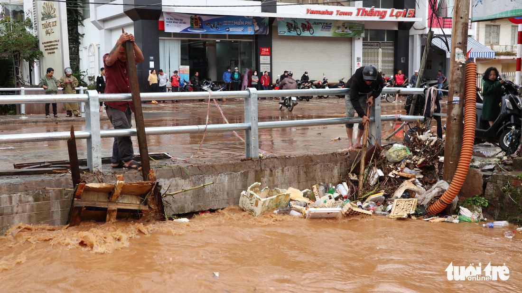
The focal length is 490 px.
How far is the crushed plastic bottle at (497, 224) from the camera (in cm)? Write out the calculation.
Opposite edges: (482, 225), (508, 223)
Real size ≈ 32.9 cm
Size in the image = √((508 − 482)² + (225 − 223)²) = 26 px
Depth = focal length × real size ÷ size in the image = 490 × 32.9 ÷ 26 = 620.0 cm
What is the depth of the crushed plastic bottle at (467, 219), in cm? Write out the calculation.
Opposite edges: (458, 217), (478, 221)
Real size ≈ 26.5 cm
Size in the image = √((478 − 458)² + (221 − 217)²) = 20 px
Depth = focal length × real size ÷ size in the image = 490 × 26.5 ÷ 20 = 649.2 cm
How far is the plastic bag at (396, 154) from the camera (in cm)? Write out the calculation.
Opposite edges: (388, 161), (406, 146)
Real size ≈ 34.2 cm
Size in the image = √((406 − 388)² + (161 − 146)²) = 23 px
Depth = focal length × real size ÷ size in the image = 490 × 34.2 ÷ 23 = 728.6 cm
